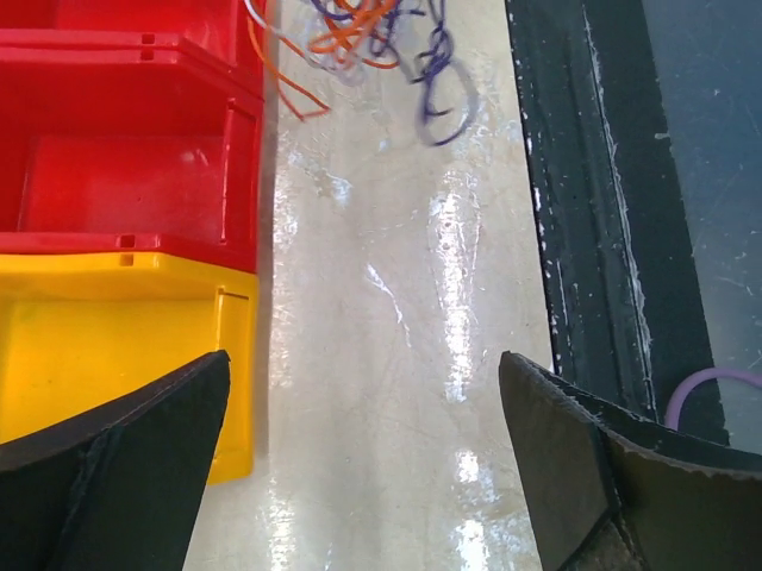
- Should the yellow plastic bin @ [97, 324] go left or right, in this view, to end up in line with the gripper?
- Right
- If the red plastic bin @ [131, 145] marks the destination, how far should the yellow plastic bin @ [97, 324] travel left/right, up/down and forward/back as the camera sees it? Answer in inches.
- 0.3 in right, 5.0 in up and 1.1 in forward
